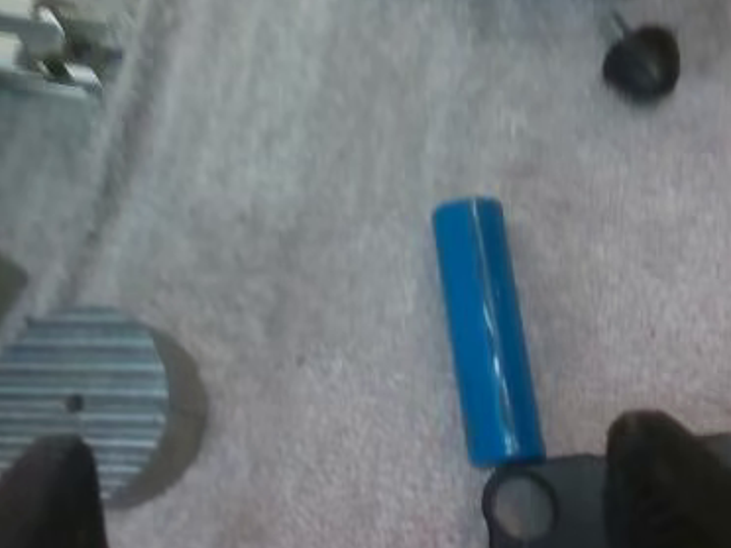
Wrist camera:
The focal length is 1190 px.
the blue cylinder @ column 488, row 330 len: 0.06 meters
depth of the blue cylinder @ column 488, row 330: 0.29 meters
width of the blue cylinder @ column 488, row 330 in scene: 0.02 meters
